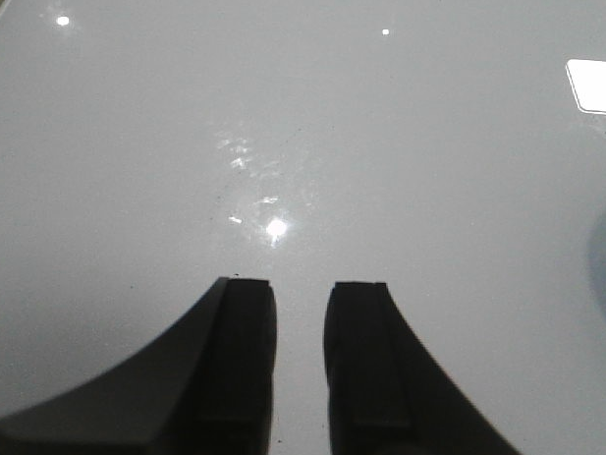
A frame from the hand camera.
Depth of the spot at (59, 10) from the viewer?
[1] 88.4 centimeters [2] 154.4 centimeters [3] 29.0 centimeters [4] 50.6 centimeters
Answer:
[4]
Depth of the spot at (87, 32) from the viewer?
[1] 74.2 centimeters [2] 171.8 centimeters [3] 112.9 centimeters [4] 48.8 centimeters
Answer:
[4]
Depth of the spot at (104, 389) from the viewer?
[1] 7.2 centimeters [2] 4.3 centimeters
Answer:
[1]
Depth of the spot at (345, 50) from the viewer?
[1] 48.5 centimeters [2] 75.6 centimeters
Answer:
[1]
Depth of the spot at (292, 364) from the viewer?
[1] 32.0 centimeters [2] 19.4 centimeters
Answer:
[1]
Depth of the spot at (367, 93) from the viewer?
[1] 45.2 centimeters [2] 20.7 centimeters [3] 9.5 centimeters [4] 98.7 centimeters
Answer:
[1]
